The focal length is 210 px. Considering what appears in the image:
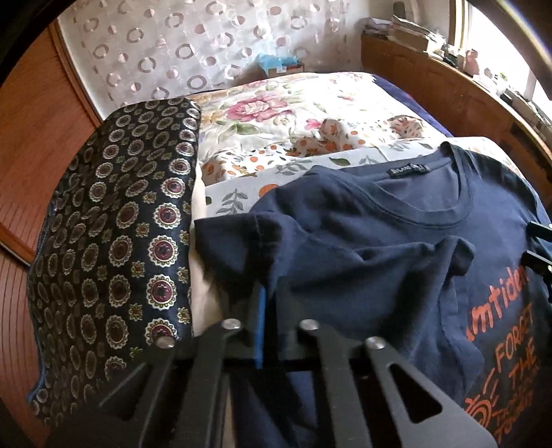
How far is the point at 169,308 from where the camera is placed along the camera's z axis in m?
0.086

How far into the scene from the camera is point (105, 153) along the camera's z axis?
0.418 feet

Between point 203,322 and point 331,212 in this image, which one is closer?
point 203,322

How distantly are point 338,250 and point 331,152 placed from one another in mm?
516

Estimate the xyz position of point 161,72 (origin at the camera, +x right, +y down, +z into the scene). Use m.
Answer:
(-0.872, -1.277, 1.167)

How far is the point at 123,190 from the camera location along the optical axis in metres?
0.115

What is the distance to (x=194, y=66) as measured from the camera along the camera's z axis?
1.231 metres

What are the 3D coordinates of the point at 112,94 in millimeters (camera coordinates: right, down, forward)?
(-1319, -1151, 1115)

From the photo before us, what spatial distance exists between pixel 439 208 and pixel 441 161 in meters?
0.082

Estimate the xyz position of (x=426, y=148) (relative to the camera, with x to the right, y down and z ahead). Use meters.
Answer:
(0.193, -0.107, 0.202)

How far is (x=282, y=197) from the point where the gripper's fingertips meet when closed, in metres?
0.065

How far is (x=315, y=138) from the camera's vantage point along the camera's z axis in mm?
606

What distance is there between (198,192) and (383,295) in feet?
0.466

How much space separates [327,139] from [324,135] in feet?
0.061

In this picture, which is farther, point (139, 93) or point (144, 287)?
point (139, 93)

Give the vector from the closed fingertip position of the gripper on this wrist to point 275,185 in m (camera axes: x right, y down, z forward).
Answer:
(0.003, -0.078, 0.058)

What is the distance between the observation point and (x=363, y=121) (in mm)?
680

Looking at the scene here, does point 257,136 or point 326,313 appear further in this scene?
point 257,136

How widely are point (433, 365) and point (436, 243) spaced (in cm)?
9.6

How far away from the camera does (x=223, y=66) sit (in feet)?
4.279

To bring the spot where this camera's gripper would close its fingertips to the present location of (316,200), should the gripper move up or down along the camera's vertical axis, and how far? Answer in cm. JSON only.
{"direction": "up", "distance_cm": 5.9}

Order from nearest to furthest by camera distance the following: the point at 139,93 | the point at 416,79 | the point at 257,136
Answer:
the point at 257,136 → the point at 416,79 → the point at 139,93

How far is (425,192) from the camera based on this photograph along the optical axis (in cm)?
15.9

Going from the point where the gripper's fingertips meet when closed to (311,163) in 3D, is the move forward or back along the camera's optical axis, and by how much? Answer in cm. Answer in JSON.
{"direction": "forward", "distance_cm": 6.7}

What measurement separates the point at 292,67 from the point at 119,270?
1.760 metres

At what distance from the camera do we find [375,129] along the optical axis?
627mm

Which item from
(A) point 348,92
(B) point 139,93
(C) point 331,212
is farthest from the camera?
(B) point 139,93
